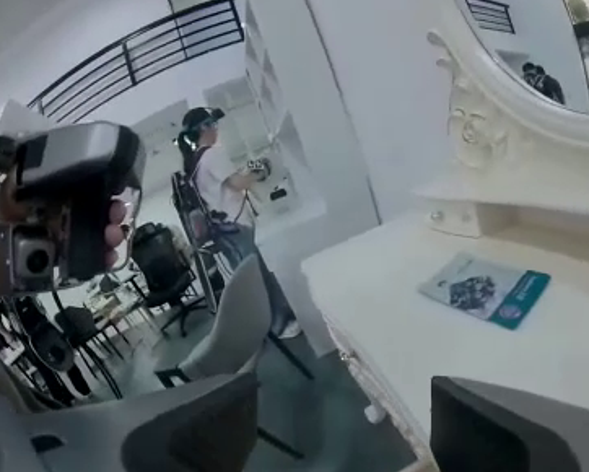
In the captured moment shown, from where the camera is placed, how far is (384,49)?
61.7 cm

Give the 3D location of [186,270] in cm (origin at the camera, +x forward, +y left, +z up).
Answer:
(249.6, 111.9, -34.6)

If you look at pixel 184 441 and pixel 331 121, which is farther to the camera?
pixel 331 121

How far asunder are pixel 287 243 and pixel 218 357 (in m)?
0.621

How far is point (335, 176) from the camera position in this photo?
1121mm

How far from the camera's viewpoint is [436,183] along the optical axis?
47.9cm

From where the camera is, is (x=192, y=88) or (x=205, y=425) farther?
(x=192, y=88)

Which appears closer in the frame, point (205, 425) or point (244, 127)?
point (205, 425)

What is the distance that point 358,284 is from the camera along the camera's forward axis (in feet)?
1.344

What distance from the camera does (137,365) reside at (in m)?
2.052

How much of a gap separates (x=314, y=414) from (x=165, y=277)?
209.9cm

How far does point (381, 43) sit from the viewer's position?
615 mm

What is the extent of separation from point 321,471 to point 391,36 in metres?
1.494

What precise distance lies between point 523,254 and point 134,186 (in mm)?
464

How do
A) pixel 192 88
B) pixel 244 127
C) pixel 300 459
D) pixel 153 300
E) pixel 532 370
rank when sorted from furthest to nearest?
pixel 244 127 > pixel 192 88 > pixel 153 300 > pixel 300 459 > pixel 532 370

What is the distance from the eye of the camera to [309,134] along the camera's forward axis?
1065 millimetres

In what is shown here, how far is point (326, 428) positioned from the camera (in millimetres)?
877

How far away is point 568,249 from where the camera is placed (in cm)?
22.5

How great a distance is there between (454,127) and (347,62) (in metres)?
0.645

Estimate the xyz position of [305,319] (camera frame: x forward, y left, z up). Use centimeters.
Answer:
(126.7, -4.8, -44.5)

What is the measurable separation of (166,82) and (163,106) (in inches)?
11.79

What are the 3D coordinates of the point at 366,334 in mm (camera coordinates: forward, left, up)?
(286, -89, -125)

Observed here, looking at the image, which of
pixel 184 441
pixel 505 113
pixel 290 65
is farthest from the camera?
pixel 290 65
